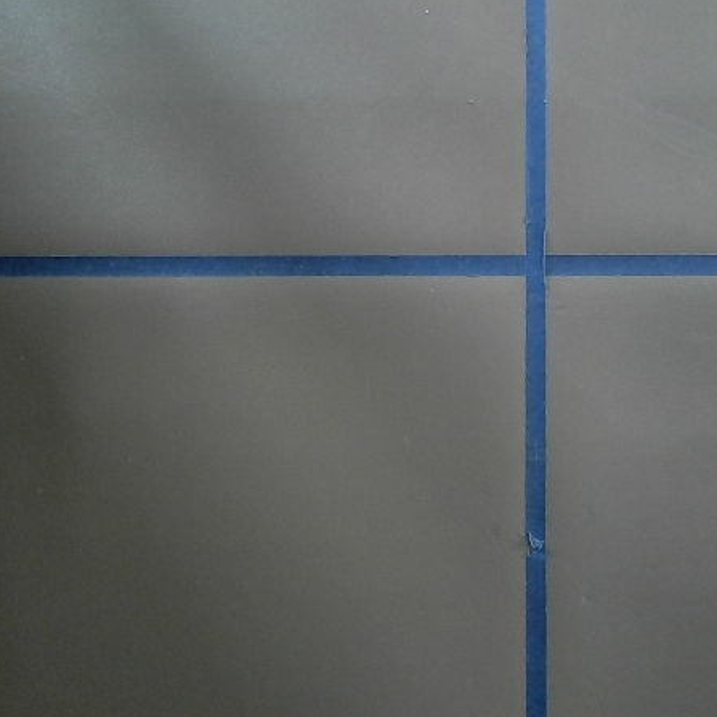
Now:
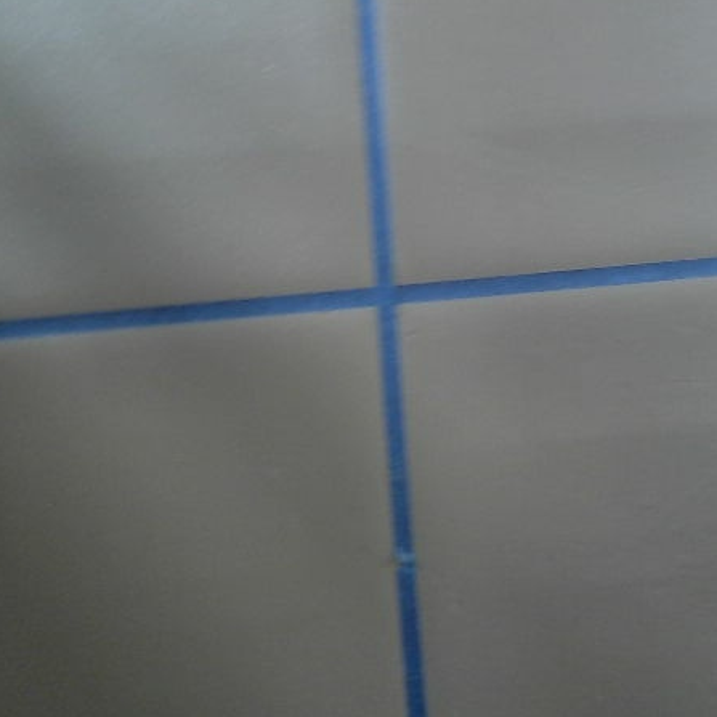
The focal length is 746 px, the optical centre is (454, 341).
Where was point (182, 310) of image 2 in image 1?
[320, 263]
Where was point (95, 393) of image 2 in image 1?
[224, 343]
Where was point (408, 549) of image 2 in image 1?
[541, 535]
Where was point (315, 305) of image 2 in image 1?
[460, 269]
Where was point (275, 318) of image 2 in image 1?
[417, 279]
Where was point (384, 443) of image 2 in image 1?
[522, 421]
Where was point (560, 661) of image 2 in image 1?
[690, 667]
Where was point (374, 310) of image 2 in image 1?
[522, 279]
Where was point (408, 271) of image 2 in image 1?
[561, 241]
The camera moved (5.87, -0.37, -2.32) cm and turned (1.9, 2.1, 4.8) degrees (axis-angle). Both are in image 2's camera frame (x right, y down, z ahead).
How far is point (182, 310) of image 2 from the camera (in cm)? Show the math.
In image 1: (320, 263)
Lens distortion: small
Without the rotation = (320, 263) rotated by (-1.9, -2.1, -4.8) degrees = (287, 300)
Shift in x = 287 - 182 = 105 px
Pixels from centre = 287 - 454 = -167 px
Depth = (focal length * move right - pixels from centre * move ahead) / shift = (746 * 5.87 - (-167) * (-2.32)) / 105 = (4379.02 - 387.44) / 105 = 3991.58 / 105 = 38.0 cm
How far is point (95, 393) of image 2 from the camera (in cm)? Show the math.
In image 1: (224, 343)
Lens distortion: small
Without the rotation = (224, 343) rotated by (-1.9, -2.1, -4.8) degrees = (196, 389)
Shift in x = 196 - 95 = 101 px
Pixels from centre = 196 - 454 = -258 px
Depth = (focal length * move right - pixels from centre * move ahead) / shift = (746 * 5.87 - (-258) * (-2.32)) / 101 = (4379.02 - 598.56) / 101 = 3780.46 / 101 = 37.4 cm
